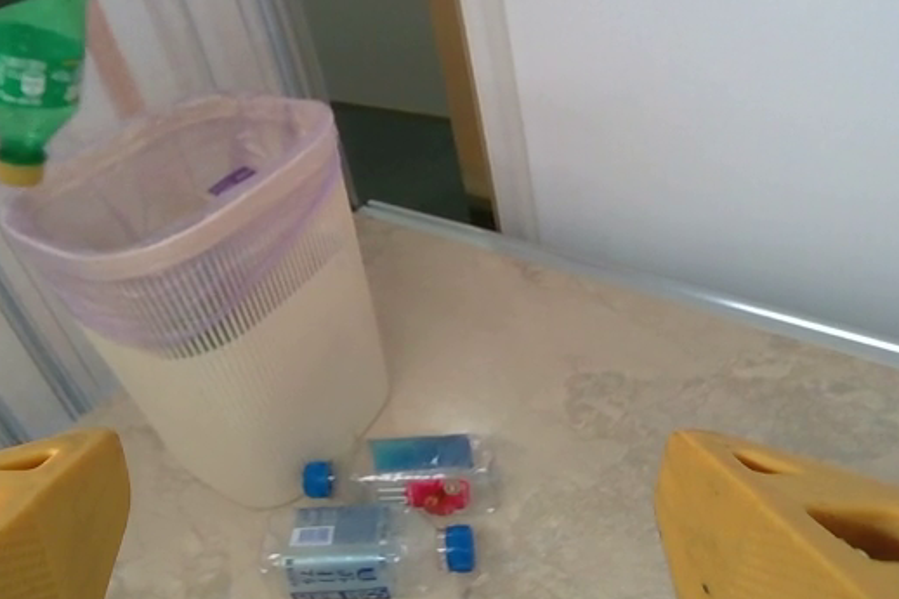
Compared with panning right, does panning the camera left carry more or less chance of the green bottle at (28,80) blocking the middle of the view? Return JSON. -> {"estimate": "more"}
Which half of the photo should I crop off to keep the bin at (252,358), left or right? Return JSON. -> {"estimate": "right"}
